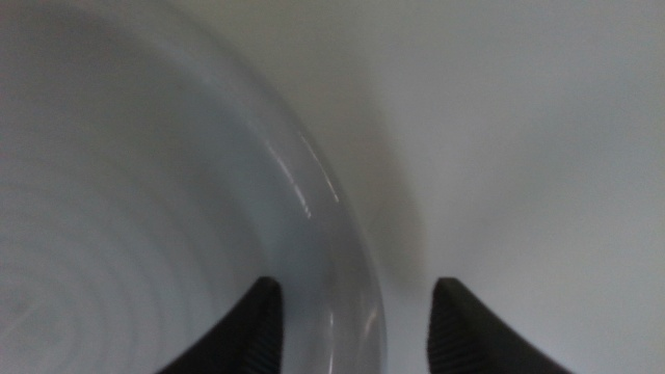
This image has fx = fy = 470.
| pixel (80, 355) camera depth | 13 cm |
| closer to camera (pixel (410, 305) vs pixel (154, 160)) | pixel (154, 160) |
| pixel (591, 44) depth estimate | 13 cm |
